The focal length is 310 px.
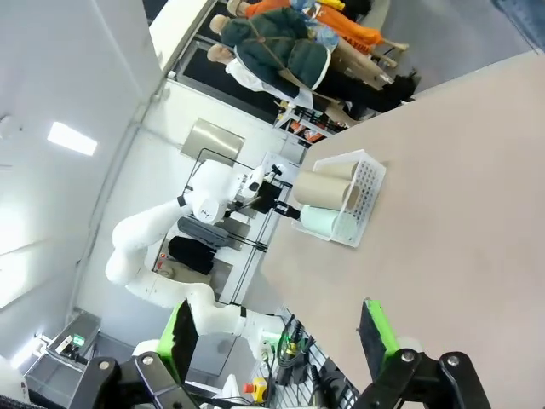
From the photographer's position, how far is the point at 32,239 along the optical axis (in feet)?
7.746

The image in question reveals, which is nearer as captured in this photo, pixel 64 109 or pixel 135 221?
pixel 135 221

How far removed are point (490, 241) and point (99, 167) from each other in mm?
4057

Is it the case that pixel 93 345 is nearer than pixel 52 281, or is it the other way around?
pixel 52 281

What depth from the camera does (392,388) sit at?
0.074 metres

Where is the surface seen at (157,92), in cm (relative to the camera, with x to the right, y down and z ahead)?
(-174.2, -184.7, 416.2)

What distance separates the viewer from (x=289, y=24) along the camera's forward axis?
6.427 feet

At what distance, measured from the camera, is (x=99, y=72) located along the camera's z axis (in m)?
2.311

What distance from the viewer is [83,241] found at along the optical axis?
3.859 m

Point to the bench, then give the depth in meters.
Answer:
[476,221], 0.369 meters

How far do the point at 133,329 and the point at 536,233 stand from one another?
5021 millimetres

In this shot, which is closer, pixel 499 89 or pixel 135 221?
pixel 499 89

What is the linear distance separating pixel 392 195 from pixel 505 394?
0.446 metres

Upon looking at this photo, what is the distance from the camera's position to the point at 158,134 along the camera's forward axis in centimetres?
422.6

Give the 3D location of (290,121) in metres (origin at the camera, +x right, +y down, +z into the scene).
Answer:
(0.206, -1.131, 3.597)

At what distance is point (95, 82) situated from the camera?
2.356 metres

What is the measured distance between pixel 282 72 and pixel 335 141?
129.7cm

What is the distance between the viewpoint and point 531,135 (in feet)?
0.999
